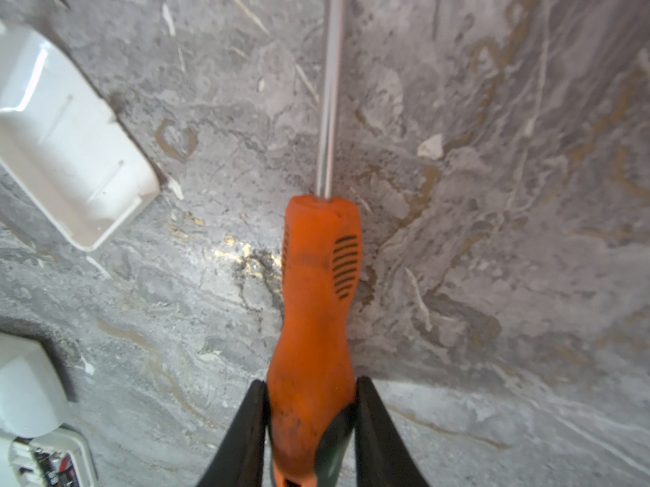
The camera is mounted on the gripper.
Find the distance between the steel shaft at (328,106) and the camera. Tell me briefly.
Around 6.9 cm.

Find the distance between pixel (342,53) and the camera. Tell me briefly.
Pixel (342,53) sits about 6.7 cm away.

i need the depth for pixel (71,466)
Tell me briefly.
Depth: 16.4 cm.

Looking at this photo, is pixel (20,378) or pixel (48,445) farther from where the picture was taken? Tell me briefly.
I think pixel (48,445).

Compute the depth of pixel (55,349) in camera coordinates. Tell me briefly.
Maybe 13.4 cm.

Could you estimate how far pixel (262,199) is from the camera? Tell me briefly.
That's 8.4 cm.

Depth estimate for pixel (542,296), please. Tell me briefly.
About 8.3 cm.

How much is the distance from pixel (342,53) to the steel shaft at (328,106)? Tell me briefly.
They're about 1.2 cm apart.

